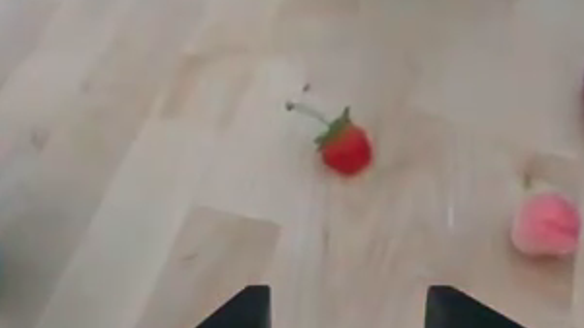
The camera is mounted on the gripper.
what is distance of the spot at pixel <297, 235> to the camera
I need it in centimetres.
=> 31 cm.
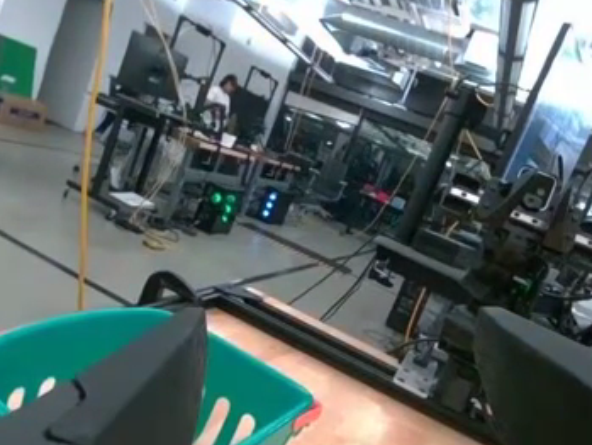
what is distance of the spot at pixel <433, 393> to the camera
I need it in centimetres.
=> 74 cm.
